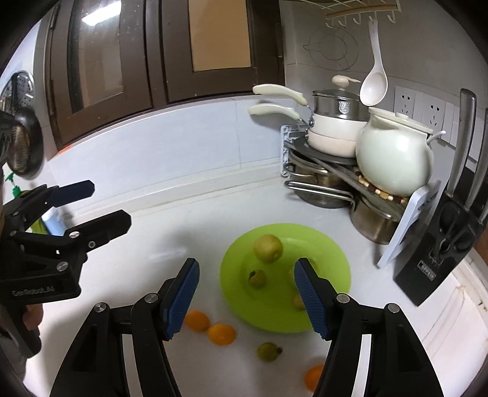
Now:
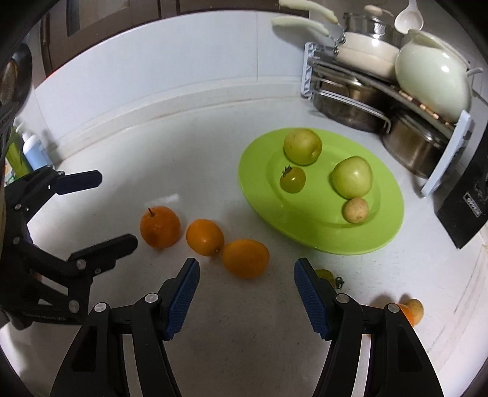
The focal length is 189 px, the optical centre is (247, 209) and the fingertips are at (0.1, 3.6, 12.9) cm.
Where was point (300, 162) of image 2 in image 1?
[266, 261]
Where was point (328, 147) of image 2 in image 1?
[293, 240]
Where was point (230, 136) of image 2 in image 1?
[218, 226]
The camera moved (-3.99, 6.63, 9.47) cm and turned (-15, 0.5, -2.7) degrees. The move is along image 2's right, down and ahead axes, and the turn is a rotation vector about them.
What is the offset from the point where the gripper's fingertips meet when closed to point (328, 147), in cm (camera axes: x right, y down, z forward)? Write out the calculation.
Same point in image 1: (293, 240)
Lens distortion: too large to triangulate
Depth by eye ≈ 26.2 cm
Right of the camera ≈ 12.7 cm
Down from the camera ≈ -9.7 cm
Offset = (right, down, depth) - fingertips = (12.7, -9.7, 26.2) - (0.1, 3.6, 12.9) = (12.6, -13.3, 13.3) cm
Between the fingers? no
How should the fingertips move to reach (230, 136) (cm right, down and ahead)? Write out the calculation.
Same point in image 1: (218, 226)
Lens distortion: too large to triangulate
Depth by eye ≈ 29.7 cm
Right of the camera ≈ -2.8 cm
Down from the camera ≈ -12.2 cm
Offset = (right, down, depth) - fingertips = (-2.8, -12.2, 29.7) - (0.1, 3.6, 12.9) = (-2.9, -15.8, 16.8) cm
Between the fingers? no
